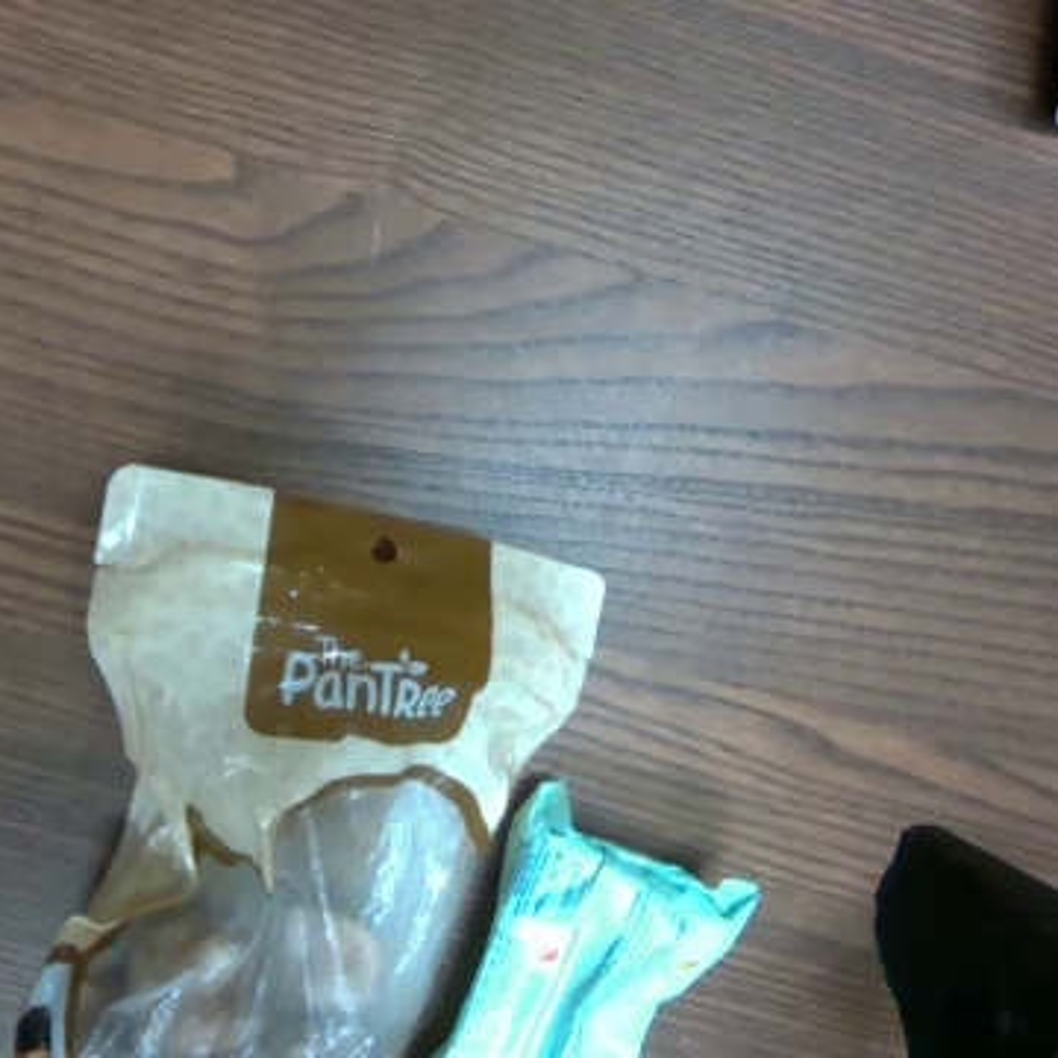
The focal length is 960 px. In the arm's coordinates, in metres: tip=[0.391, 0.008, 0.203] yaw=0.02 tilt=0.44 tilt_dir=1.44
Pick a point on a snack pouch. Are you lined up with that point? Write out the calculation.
Snack pouch: pixel (342, 648)
Going straight down, the gripper lands at: (372, 647)
Offset right in the picture ~ -0.008 m
Offset up in the picture ~ 0.000 m
Picture right, in the arm's axes = (cos(yaw), sin(yaw)) = (cos(0.02), sin(0.02)) = (1.000, 0.020)
Picture up, in the arm's axes = (-sin(yaw), cos(yaw)) = (-0.020, 1.000)
Move = offset right * picture right + offset up * picture up = -0.008 * (1.000, 0.020) + 0.000 * (-0.020, 1.000) = (-0.008, 0.000) m
New position = tip + move = (0.391, 0.008) + (-0.008, 0.000) = (0.383, 0.008) m
Length of the move = sqrt((-0.008)**2 + 0.000**2) = 0.008 m
Lined up (within 0.02 m)? 0.008 < 0.02, so yes
